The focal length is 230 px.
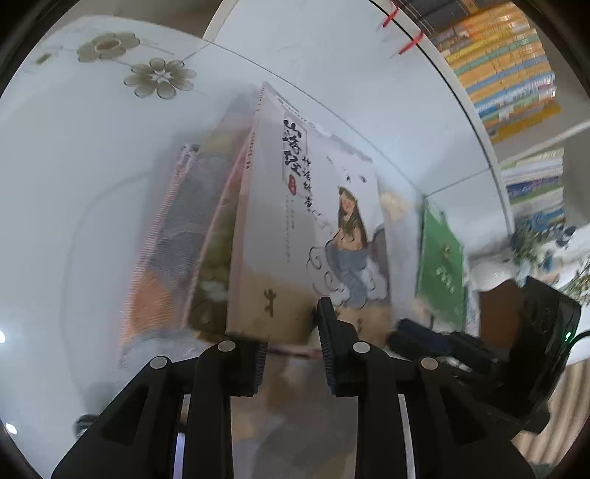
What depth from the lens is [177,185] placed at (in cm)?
13.5

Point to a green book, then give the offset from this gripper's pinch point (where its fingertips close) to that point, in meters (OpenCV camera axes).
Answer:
(439, 265), offset (0.246, -0.001, 0.192)

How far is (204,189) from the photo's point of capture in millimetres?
146

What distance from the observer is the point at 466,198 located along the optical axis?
38.1 centimetres

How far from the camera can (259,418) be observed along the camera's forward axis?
0.375 feet

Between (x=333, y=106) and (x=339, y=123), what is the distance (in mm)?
28

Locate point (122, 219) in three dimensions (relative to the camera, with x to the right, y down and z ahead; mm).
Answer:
(-103, -16, 109)

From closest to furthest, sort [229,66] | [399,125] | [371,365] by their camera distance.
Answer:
[371,365]
[229,66]
[399,125]

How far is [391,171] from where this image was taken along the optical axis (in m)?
0.345

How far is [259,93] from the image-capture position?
214 millimetres

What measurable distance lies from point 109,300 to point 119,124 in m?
0.129

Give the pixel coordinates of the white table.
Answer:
(74, 155)

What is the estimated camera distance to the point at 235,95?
19.2 cm

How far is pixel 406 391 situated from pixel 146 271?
13.9 cm

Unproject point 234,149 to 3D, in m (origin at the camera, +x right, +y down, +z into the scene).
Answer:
(-0.048, -0.080, 0.171)

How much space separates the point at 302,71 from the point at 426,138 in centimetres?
21.5

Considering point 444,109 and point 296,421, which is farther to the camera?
point 444,109

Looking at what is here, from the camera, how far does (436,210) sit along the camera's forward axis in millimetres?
424

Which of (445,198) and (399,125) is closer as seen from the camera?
(399,125)
